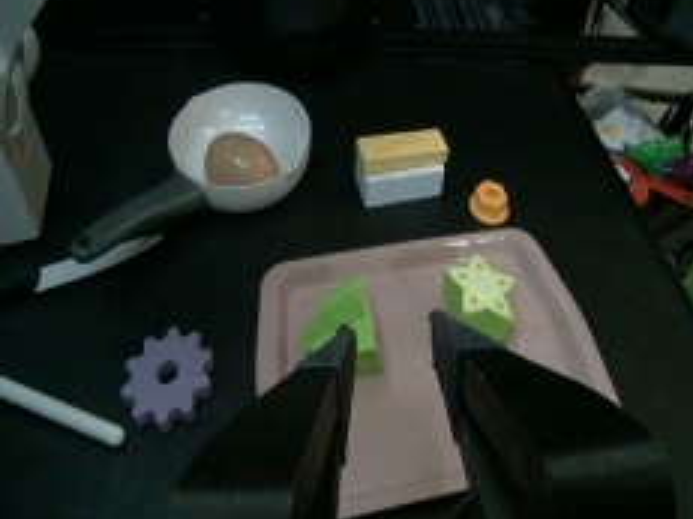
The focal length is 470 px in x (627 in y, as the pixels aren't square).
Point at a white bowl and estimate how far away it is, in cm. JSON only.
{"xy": [274, 121], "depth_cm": 44.1}
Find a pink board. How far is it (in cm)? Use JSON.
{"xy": [538, 316], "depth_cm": 35.0}
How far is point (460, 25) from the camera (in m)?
0.592
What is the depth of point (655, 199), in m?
0.712
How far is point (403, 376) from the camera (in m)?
0.314
